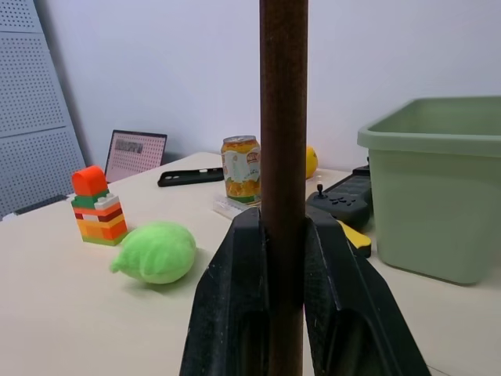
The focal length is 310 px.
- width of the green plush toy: 3.1in
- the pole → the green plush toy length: 10.7in
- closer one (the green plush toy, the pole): the pole
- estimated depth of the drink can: 19.5in
